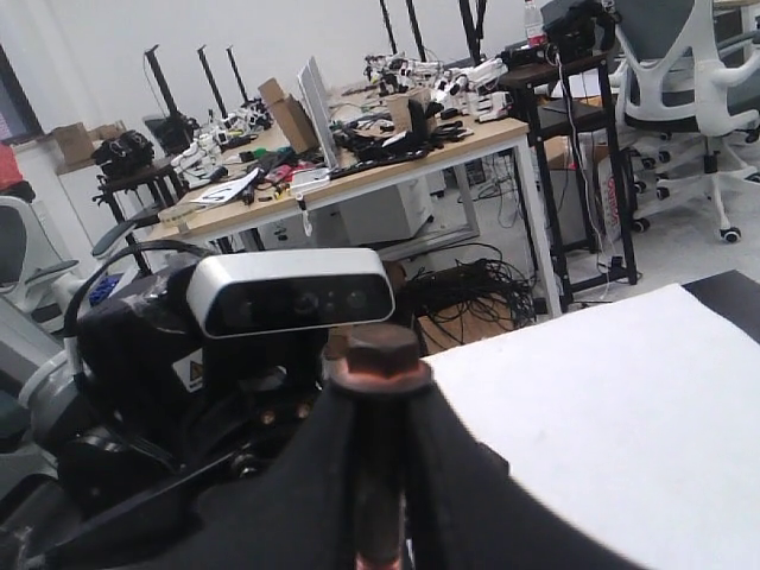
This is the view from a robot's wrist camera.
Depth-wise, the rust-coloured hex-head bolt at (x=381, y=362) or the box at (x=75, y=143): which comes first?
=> The rust-coloured hex-head bolt.
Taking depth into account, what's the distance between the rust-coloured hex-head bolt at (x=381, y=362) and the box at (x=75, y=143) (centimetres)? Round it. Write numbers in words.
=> Four hundred eighty-one centimetres.
